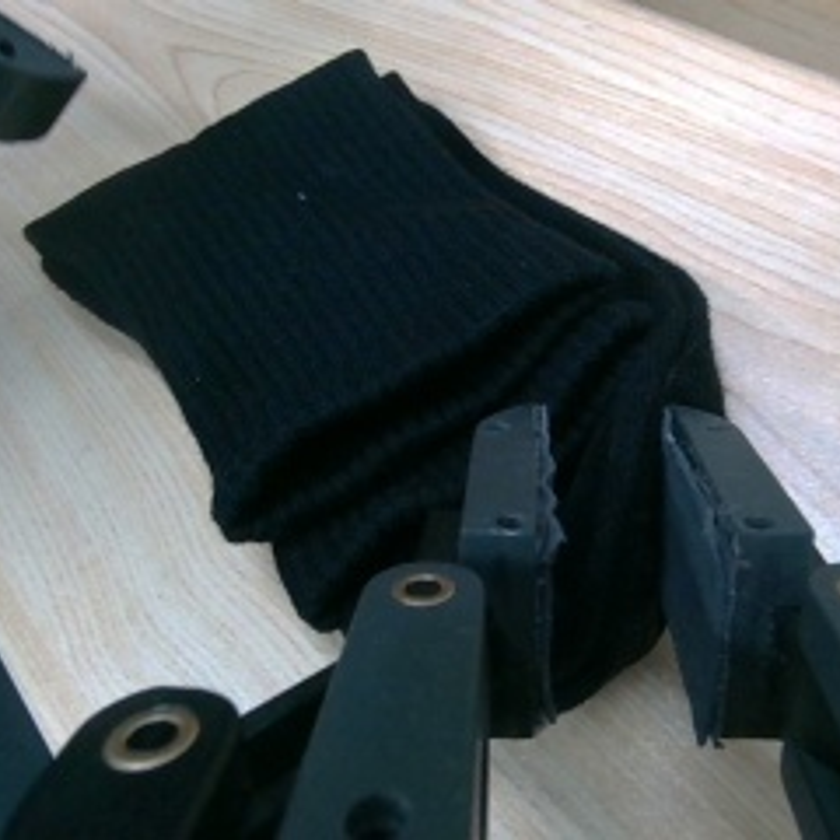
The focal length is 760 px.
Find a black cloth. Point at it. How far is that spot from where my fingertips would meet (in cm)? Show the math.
Where the fingertips would meet: at (593, 478), depth ~ 11.2 cm
Black cloth: at (362, 295), depth ~ 12.8 cm
Ahead = object depth - fingertip depth = 12.8 - 11.2 = 1.6 cm
Right of the fingertips ~ -3.8 cm
Down from the fingertips ~ -2.9 cm
Straight-line distance = sqrt(ahead**2 + right**2 + down**2) = sqrt(1.6**2 + (-3.8)**2 + (-2.9)**2) = 5.0 cm
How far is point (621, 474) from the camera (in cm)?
10.1
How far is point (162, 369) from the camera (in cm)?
13.5
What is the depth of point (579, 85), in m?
0.179
